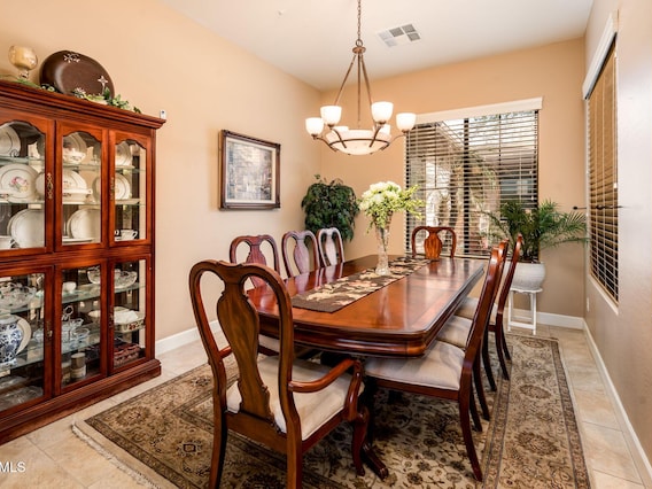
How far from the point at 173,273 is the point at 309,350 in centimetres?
161

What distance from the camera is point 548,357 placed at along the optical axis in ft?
10.6

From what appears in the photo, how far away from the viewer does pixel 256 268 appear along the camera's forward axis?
3.94 feet

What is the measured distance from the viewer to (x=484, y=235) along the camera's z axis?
178 inches

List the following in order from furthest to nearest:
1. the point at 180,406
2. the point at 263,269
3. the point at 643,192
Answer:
the point at 180,406, the point at 643,192, the point at 263,269

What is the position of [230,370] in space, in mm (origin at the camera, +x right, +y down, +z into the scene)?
(-763, 994, 2922)

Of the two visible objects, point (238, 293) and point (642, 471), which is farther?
point (642, 471)

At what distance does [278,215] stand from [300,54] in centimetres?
189

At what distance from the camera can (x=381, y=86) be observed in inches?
199

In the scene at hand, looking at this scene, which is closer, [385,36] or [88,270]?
[88,270]

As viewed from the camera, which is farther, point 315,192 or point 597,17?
point 315,192

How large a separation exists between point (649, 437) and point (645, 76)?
5.59 feet

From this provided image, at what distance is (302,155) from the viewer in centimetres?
512

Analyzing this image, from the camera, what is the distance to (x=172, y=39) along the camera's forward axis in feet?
10.8

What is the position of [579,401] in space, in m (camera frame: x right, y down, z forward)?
(1.65, 1.02, 2.50)

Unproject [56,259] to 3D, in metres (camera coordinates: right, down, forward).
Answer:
(-1.61, 0.09, 2.17)

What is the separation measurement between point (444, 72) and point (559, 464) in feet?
13.9

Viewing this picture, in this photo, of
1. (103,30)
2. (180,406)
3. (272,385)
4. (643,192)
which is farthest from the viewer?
(103,30)

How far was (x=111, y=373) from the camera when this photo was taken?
8.17 ft

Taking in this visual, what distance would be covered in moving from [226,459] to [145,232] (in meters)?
1.68

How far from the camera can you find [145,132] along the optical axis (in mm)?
2670

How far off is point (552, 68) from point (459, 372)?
383cm

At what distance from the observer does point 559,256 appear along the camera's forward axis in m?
4.13
